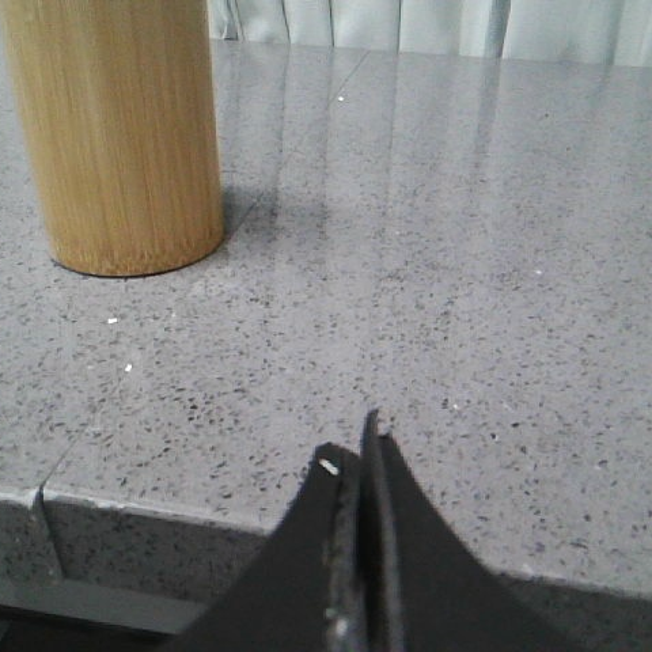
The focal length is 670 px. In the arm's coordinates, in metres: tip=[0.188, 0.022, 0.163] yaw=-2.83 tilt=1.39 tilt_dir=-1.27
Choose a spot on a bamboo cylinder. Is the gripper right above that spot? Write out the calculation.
Bamboo cylinder: at (118, 129)
Going straight down, the gripper lands: below the picture
Error right in the picture ~ -0.091 m
Error up in the picture ~ 0.175 m
Picture right, in the arm's axes = (cos(yaw), sin(yaw)) = (cos(-2.83), sin(-2.83)) = (-0.952, -0.307)
Picture up, in the arm's axes = (-sin(yaw), cos(yaw)) = (0.307, -0.952)
Move = error right * picture right + error up * picture up = -0.091 * (-0.952, -0.307) + 0.175 * (0.307, -0.952) = (0.140, -0.139) m
New position = tip + move = (0.188, 0.022) + (0.140, -0.139) = (0.328, -0.117) m
Length of the move = sqrt(0.140**2 + (-0.139)**2) = 0.197 m
Lined up (within 0.02 m)? 0.197 >= 0.02, so no
